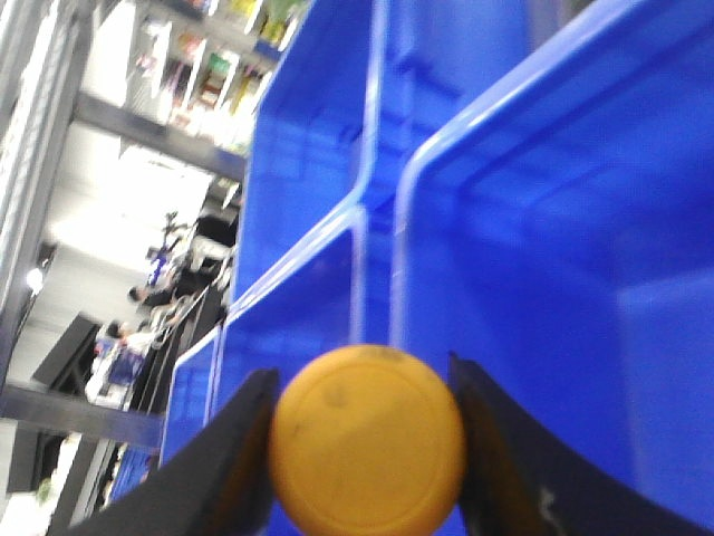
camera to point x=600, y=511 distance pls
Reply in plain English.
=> The distance between the camera and point x=600, y=511 comes out to 64 mm.
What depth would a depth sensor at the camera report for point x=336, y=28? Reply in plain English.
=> Point x=336, y=28 appears at a camera distance of 658 mm.
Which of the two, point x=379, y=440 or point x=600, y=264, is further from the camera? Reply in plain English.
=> Of the two, point x=379, y=440 and point x=600, y=264, the farther is point x=600, y=264.
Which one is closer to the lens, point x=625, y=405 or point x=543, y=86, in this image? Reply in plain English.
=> In the depth comparison of point x=625, y=405 and point x=543, y=86, the closer one is point x=543, y=86.
